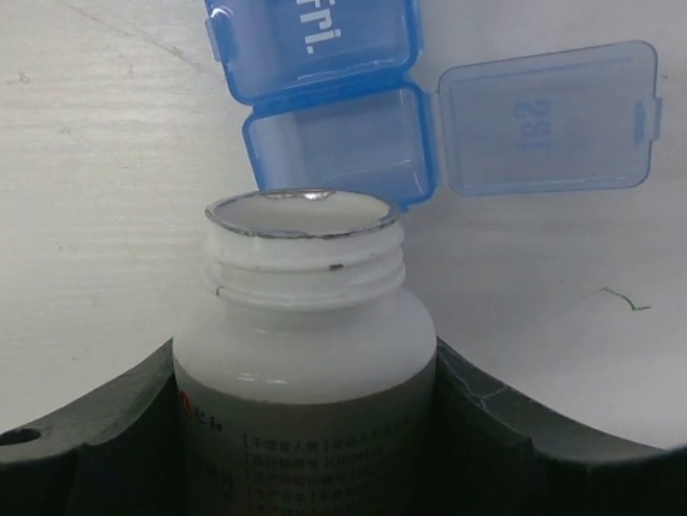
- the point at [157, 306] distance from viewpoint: 6.3in
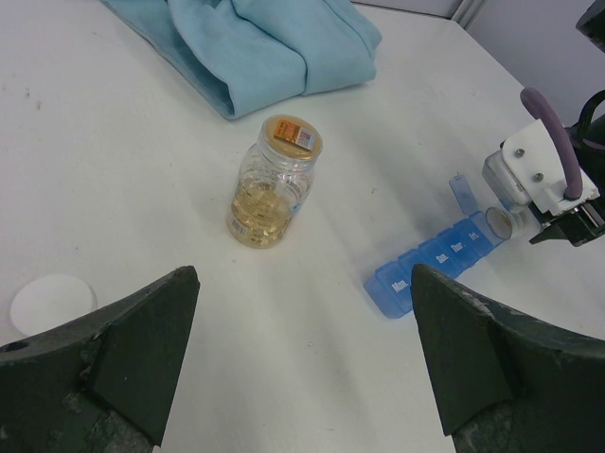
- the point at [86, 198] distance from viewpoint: 10.3in
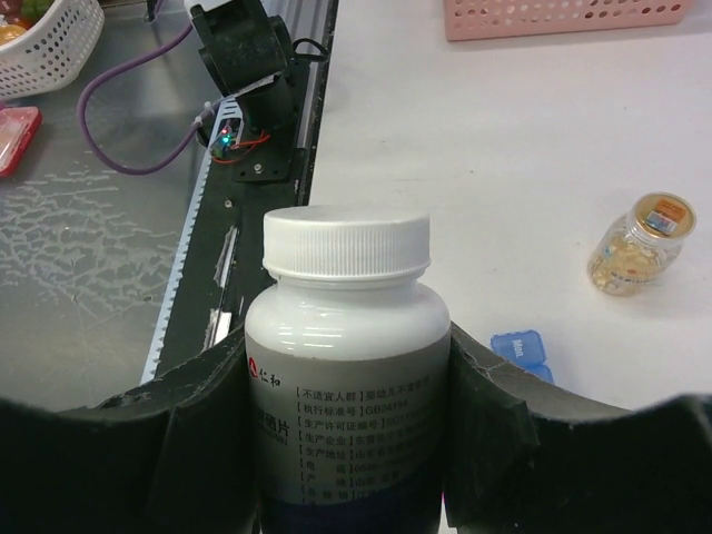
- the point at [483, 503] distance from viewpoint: 3.3in
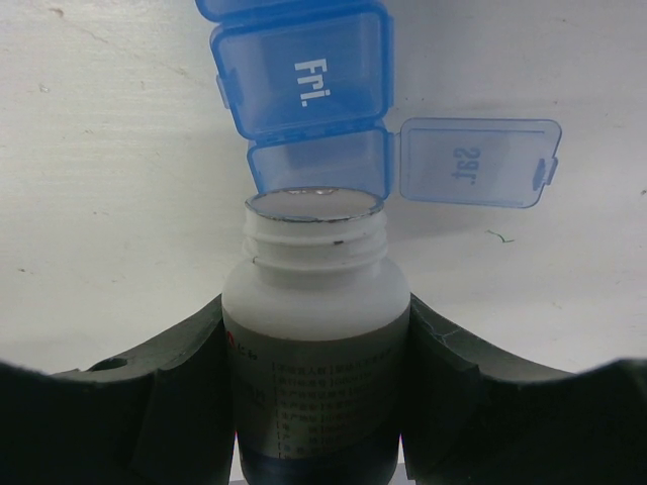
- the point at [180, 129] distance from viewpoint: 4.7in
